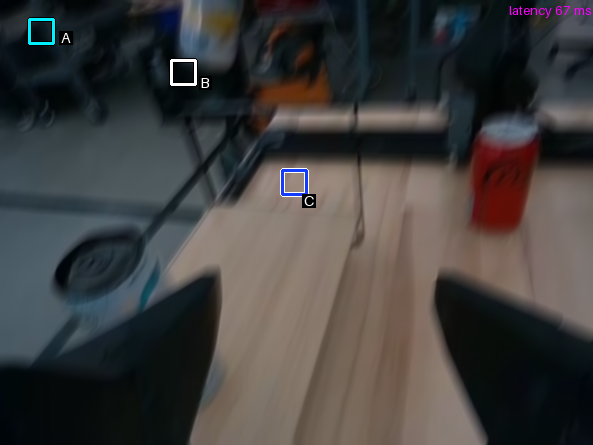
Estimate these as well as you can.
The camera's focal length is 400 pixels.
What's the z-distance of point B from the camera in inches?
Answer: 112.7 inches.
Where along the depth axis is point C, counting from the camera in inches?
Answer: 24.9 inches.
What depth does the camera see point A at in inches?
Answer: 138.6 inches.
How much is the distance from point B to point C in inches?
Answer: 101.4 inches.
